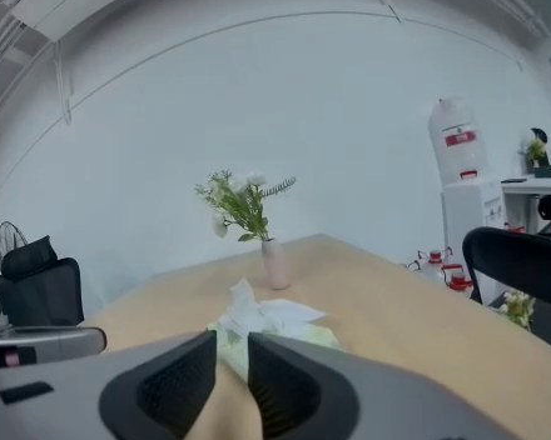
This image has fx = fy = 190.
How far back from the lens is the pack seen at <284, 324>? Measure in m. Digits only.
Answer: 0.208
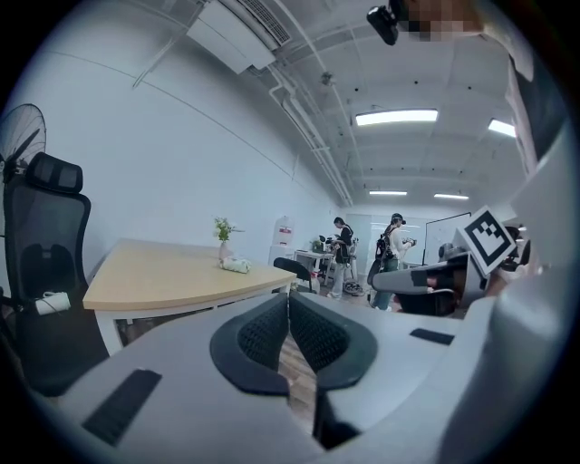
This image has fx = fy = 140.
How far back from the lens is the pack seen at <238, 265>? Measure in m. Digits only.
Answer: 0.719
